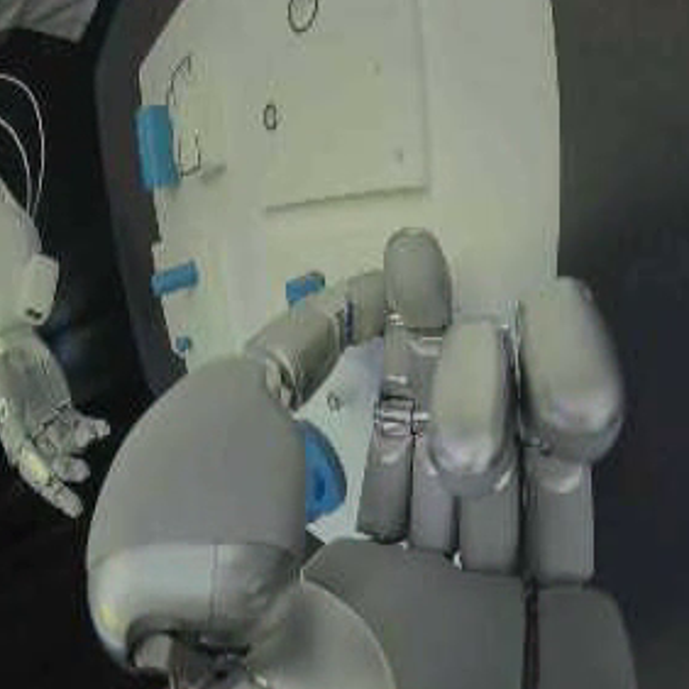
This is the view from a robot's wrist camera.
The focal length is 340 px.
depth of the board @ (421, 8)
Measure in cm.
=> 10.6 centimetres
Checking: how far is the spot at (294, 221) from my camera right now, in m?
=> 0.184 metres
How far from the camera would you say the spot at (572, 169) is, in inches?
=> 3.7 inches
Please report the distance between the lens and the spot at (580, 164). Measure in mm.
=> 93 millimetres
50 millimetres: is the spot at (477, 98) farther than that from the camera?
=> yep
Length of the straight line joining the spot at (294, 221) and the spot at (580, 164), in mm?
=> 144 millimetres
